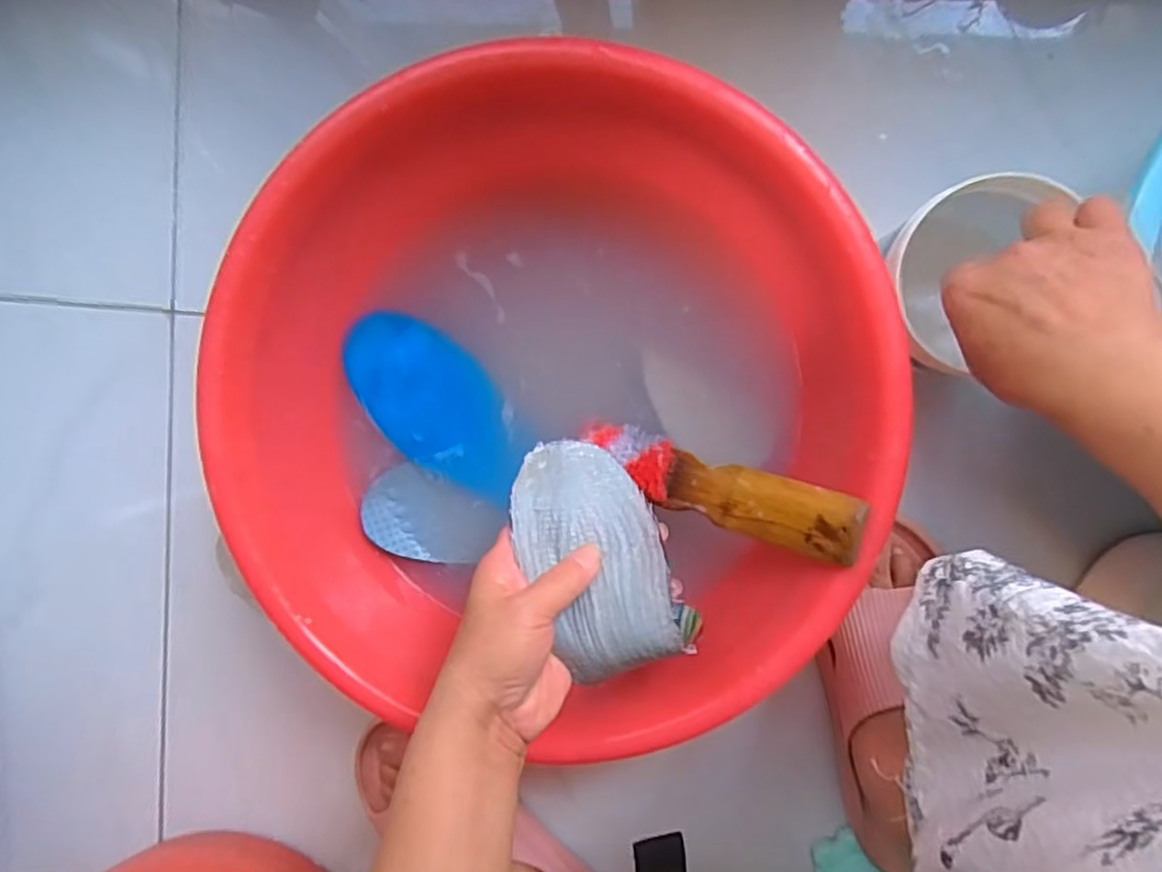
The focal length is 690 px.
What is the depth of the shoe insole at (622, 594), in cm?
40.3
